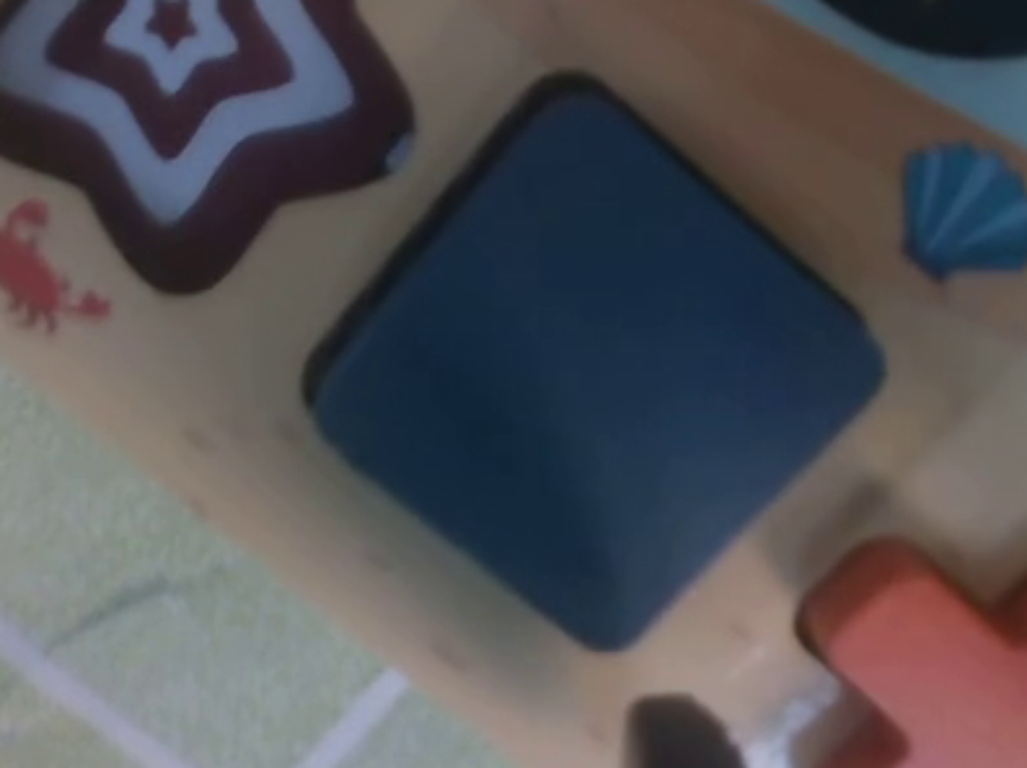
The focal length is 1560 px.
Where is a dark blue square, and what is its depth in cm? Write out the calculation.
Pixel: (596, 352)
Edges: (419, 222), (752, 521)
Apparent size = √((752 − 419)² + (521 − 222)²) = 448 px
True size ≈ 3.8 cm
Distance = focal length × true size ÷ apparent size = 1560 × 3.8 ÷ 448 = 13.2 cm
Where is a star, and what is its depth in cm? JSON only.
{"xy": [184, 32], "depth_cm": 13.2}
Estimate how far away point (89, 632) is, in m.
0.15
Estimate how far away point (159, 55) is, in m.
0.13
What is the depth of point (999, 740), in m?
0.14
